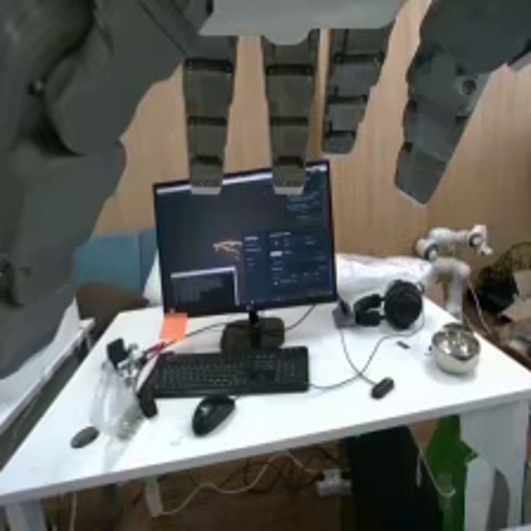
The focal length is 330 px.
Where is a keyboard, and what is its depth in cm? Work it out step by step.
Location: (269, 370)
Edge pixels: (154, 376), (306, 369)
Size in the image = sqrt((306 - 154)^2 + (376 - 369)^2) = 152 px
Actual size ≈ 41.2 cm
Distance from the camera = focal length * actual size / size in the image = 330 * 41.2 / 152 = 89.4 cm
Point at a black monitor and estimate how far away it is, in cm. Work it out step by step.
Location: (250, 247)
Edge pixels: (162, 263), (332, 249)
Size in the image = sqrt((332 - 162)^2 + (263 - 249)^2) = 171 px
Actual size ≈ 52.6 cm
Distance from the camera = focal length * actual size / size in the image = 330 * 52.6 / 171 = 101.5 cm
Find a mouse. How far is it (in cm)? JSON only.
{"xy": [212, 411], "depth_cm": 72.2}
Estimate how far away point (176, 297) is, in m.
1.015
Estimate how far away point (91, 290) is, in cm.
221.4
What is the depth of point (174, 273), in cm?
101.1
